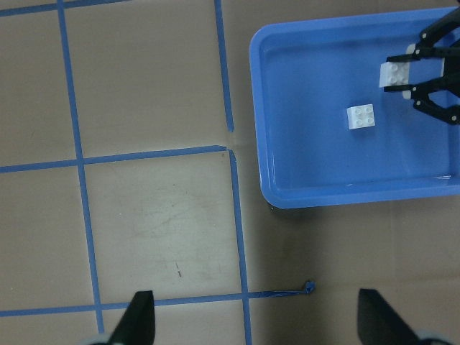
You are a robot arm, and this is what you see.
In which lateral direction, left or right, does the tray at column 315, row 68 sit relative to the gripper?
1) right
2) left
=> 1
Please estimate how far the tray lies ahead of the gripper tips along its pointing axis.
1) 199 millimetres
2) 367 millimetres
=> 2
